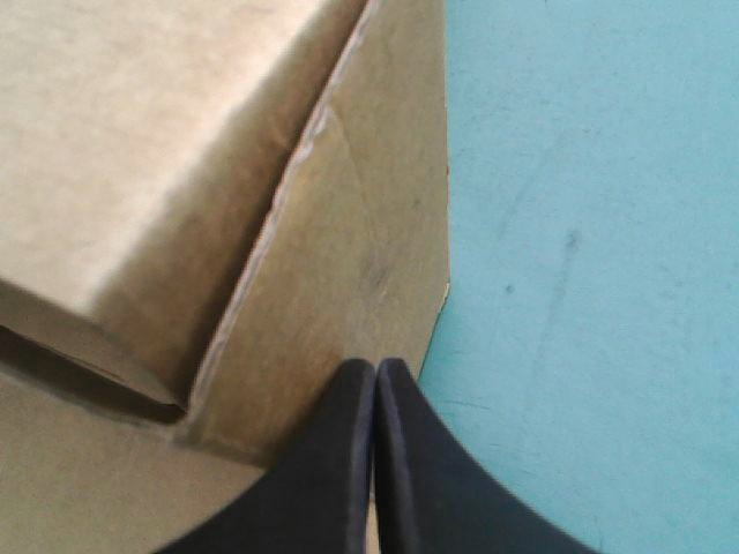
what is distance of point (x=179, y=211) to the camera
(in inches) I'd estimate 2.5in.
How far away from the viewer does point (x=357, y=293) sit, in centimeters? Maybe 11.8cm.
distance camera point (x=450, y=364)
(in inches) It's roughly 9.8in from the lens.
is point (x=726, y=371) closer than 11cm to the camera Nope
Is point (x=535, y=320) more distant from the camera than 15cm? Yep
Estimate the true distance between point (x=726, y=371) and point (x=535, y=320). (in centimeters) That's roughly 7.6cm.
